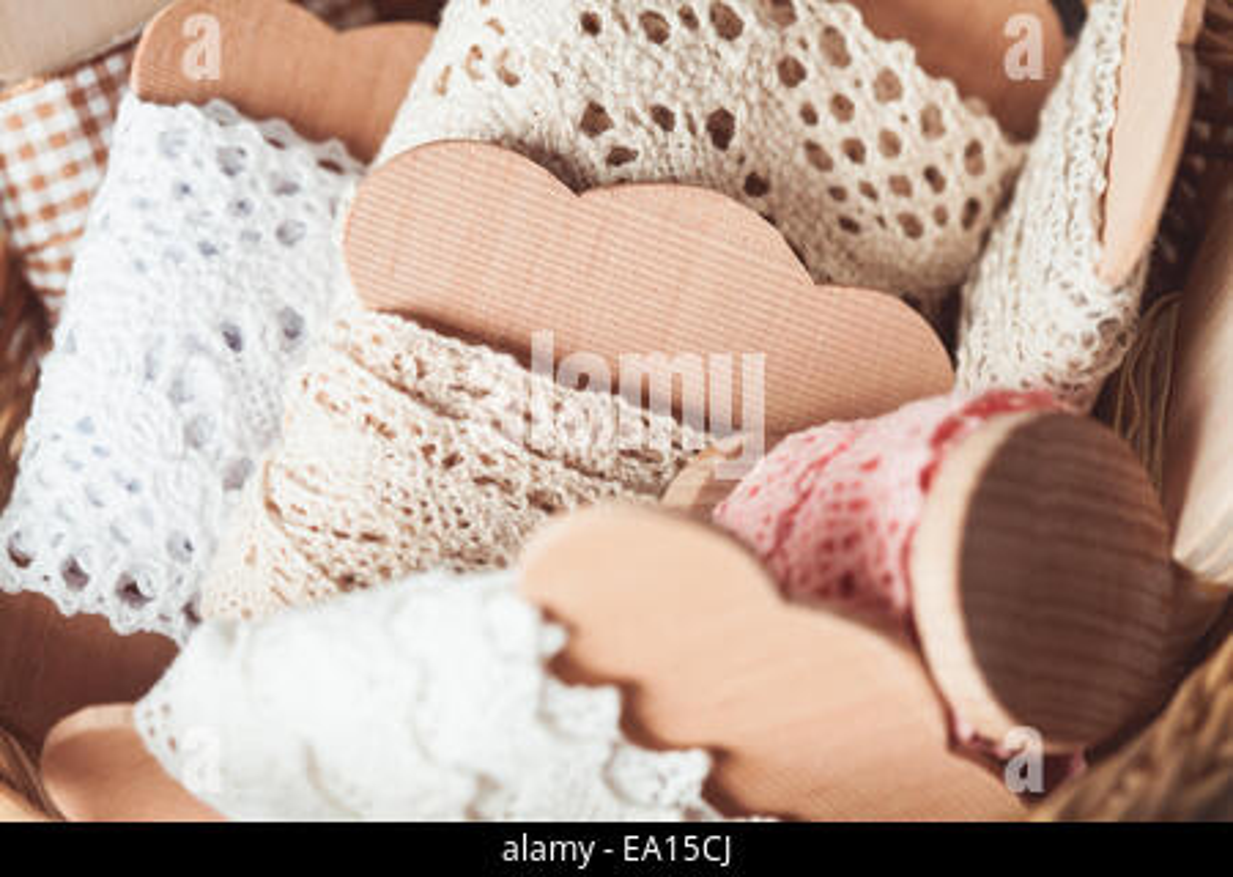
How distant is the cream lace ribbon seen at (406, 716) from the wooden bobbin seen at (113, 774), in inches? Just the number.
1.4
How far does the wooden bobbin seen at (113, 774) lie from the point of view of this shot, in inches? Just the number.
6.7
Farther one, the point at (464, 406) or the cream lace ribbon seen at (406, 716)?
point at (464, 406)
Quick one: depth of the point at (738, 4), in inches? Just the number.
7.5
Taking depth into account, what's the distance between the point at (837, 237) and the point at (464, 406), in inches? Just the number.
1.9
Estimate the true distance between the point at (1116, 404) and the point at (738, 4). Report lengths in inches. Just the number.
2.3
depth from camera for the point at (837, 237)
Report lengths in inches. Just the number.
7.8
